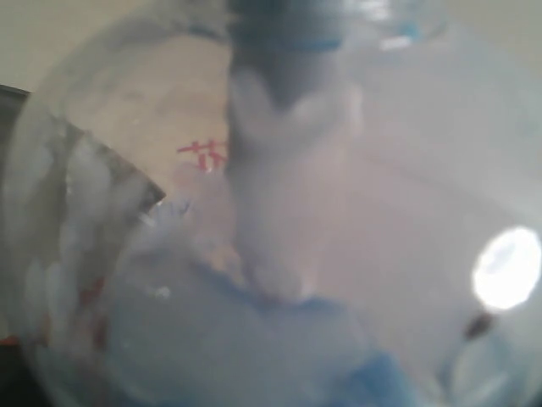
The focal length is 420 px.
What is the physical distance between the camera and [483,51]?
0.401 meters

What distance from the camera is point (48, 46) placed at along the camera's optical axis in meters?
0.310

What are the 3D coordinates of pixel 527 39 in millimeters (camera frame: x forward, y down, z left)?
(380, -132, -232)

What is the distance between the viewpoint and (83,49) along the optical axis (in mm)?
319

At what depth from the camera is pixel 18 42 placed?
0.300 m

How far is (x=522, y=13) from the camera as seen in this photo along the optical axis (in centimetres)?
36.9

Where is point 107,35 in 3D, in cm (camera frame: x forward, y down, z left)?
(34.2, -12.3, 13.1)

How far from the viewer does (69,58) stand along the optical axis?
0.308 meters

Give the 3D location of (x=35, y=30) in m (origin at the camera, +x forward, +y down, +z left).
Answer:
(0.317, -0.117, 0.176)

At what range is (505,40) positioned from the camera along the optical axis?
38.7cm

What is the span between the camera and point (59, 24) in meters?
0.331

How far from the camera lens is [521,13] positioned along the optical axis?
0.369 m
